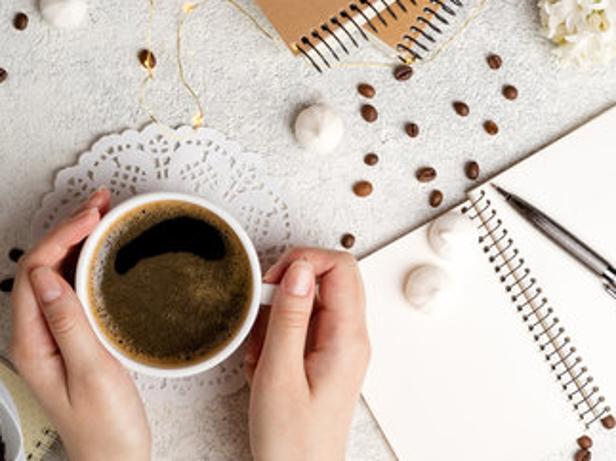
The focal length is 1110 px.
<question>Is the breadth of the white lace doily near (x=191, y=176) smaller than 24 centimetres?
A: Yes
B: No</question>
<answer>A</answer>
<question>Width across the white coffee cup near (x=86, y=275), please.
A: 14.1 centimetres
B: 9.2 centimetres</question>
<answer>B</answer>
